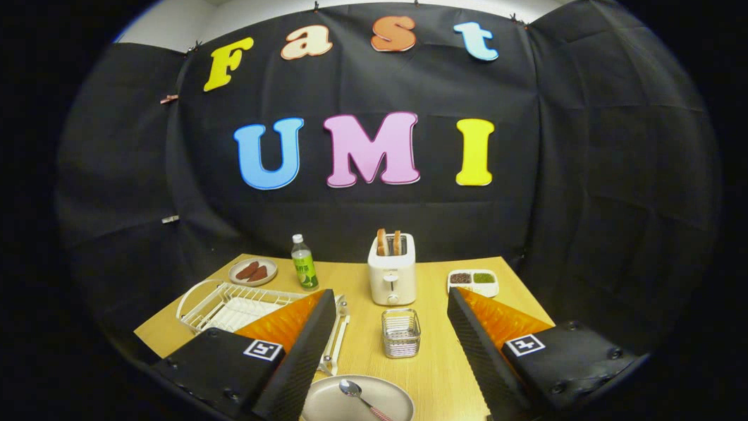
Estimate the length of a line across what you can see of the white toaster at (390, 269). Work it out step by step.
True size ≈ 11.1 cm
Opposite edges: (369, 270), (415, 268)
Apparent size = sqrt((415 - 369)^2 + (270 - 268)^2) = 46 px
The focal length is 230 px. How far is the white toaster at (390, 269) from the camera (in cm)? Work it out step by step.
Distance from the camera = focal length * true size / apparent size = 230 * 11.1 / 46 = 55.5 cm
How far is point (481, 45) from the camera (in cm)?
74.7
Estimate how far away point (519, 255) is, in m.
0.958
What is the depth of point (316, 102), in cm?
77.7
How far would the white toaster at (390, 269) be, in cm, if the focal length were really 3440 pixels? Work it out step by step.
Distance from the camera = focal length * true size / apparent size = 3440 * 11.1 / 46 = 830.1 cm
